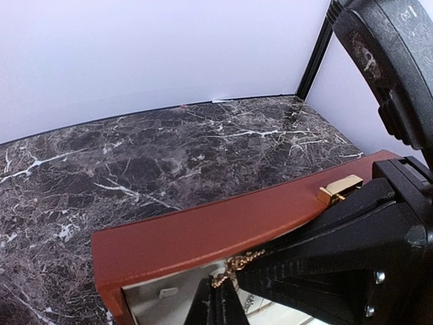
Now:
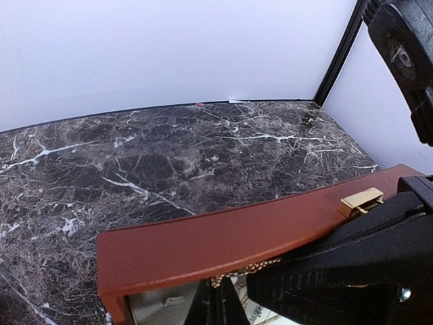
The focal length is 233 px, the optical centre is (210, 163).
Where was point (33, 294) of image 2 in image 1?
[35, 300]
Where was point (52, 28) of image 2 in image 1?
[36, 41]
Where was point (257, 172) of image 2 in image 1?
[243, 167]
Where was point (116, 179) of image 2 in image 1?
[107, 184]
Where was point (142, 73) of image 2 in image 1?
[126, 80]
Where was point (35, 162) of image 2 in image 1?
[28, 173]
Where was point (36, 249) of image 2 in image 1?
[35, 256]
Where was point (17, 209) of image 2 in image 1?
[14, 219]
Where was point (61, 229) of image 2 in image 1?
[58, 235]
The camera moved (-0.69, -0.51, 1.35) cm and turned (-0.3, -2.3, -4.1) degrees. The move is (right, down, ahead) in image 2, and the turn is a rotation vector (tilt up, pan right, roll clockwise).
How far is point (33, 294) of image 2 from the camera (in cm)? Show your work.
In image 1: (35, 300)
Lens distortion: too large to triangulate
Depth ≈ 18.9 cm
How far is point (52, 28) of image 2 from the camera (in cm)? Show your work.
In image 1: (36, 41)
Lens distortion: too large to triangulate
Depth ≈ 29.2 cm
